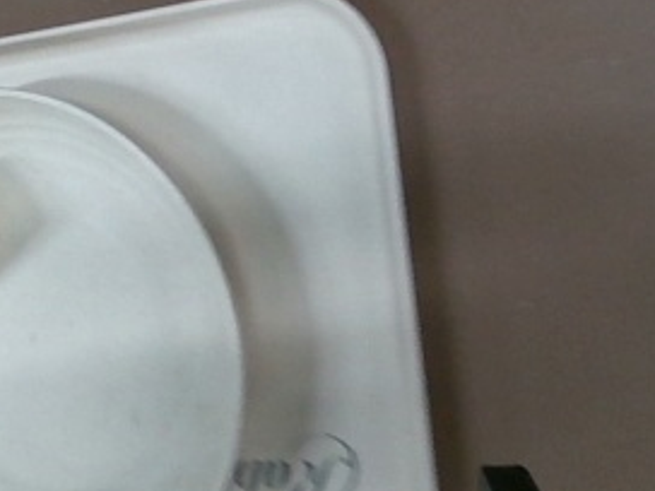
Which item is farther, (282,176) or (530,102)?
(282,176)

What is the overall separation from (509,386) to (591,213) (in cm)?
6.3

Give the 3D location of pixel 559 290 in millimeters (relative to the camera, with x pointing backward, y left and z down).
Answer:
(-303, -73, 13)

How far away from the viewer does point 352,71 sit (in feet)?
1.012

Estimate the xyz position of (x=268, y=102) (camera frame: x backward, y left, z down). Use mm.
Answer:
(-319, 21, -50)

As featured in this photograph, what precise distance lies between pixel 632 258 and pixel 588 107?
4.9 cm

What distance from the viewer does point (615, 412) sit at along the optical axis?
304 millimetres

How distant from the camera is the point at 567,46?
0.291 m

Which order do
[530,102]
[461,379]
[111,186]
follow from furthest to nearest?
[111,186]
[461,379]
[530,102]

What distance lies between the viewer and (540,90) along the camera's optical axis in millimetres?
295

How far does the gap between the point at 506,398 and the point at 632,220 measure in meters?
0.070

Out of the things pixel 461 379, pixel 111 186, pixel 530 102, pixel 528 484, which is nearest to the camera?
pixel 528 484

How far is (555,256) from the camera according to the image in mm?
302

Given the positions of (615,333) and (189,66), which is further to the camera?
(189,66)

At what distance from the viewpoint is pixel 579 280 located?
30.1 centimetres

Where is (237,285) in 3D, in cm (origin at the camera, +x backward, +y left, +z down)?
(-33.4, 3.2, 1.4)

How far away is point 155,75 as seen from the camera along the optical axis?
13.03 inches

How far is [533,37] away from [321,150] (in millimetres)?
78

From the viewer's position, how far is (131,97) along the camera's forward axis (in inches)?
13.21

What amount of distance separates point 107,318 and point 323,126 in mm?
113

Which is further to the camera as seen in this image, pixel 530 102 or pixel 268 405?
pixel 268 405

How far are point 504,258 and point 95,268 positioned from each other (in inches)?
5.96

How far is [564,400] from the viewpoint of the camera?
1.012 ft
